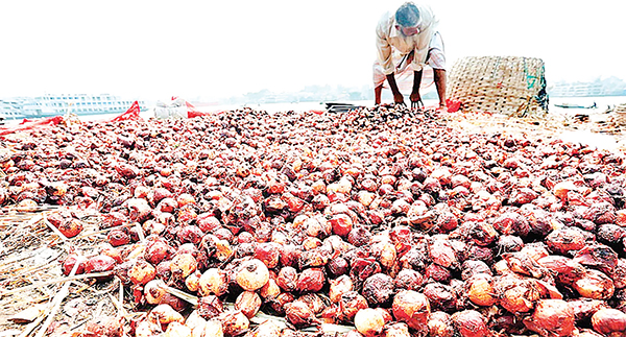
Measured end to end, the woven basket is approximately 3.3 feet.
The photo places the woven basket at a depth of 13.4 feet.
